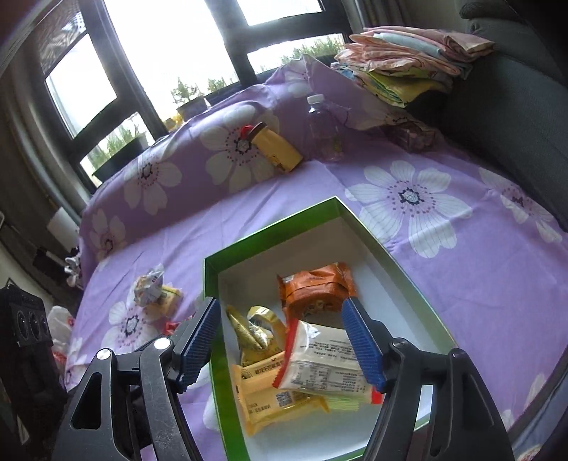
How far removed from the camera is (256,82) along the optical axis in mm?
939

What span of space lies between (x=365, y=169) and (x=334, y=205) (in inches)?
8.25

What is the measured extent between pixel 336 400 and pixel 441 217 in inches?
12.18

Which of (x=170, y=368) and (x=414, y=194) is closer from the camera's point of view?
(x=170, y=368)

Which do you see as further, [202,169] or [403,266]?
[202,169]

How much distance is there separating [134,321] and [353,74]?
31.09 inches

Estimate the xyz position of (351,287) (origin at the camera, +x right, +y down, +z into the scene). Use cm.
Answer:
(7.7, 5.1, 23.4)

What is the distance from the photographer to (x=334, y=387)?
142mm

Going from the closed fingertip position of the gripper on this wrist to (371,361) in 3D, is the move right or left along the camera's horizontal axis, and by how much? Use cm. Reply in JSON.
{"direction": "right", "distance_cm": 3.3}

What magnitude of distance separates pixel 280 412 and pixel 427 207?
0.364m

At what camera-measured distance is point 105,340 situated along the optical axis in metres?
0.332

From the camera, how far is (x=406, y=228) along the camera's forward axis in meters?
0.296

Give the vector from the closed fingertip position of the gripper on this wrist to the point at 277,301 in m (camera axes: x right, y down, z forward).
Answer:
(-0.007, 0.042, 0.153)

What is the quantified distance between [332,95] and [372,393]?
1.819 ft

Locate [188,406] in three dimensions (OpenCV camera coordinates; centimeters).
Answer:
(-12.3, 21.4, 20.7)

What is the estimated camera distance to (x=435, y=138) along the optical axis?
40.0 centimetres

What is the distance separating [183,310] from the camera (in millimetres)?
320

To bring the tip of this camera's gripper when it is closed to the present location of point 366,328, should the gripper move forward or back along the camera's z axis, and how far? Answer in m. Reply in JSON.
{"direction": "back", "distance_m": 0.045}

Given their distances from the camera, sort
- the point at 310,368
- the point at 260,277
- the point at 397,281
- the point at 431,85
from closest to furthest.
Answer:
the point at 310,368
the point at 397,281
the point at 260,277
the point at 431,85

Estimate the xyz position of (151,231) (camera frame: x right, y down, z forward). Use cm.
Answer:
(-38.9, -3.4, 56.8)

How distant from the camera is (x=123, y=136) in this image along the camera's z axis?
3.155 feet

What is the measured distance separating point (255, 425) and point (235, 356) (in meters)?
0.088

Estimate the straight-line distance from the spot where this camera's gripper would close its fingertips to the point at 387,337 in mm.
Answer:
68

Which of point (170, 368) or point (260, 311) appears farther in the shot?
point (260, 311)

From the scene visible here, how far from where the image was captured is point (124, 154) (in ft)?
3.382

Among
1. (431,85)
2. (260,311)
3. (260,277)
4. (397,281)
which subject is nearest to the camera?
(397,281)

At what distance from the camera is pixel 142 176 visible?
532mm
